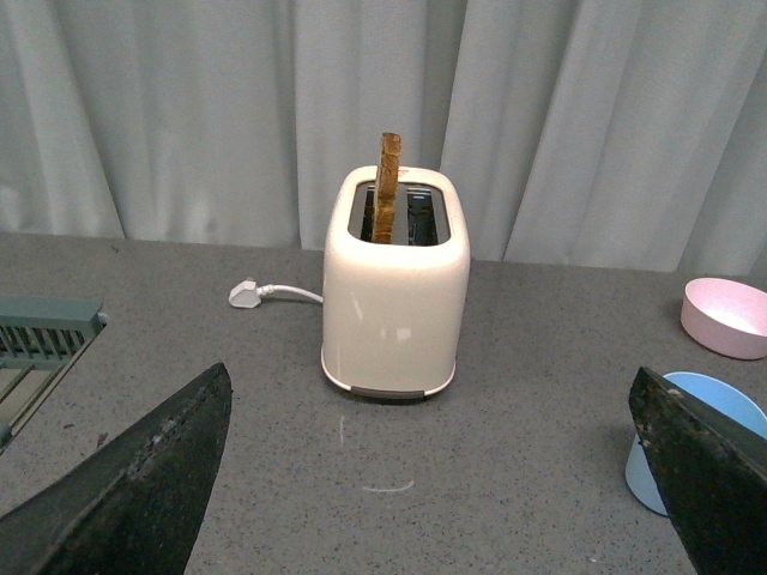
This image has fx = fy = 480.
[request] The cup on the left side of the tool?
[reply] no
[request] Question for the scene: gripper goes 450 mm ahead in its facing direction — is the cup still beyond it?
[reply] no
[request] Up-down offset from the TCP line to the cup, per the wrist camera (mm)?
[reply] down by 200 mm
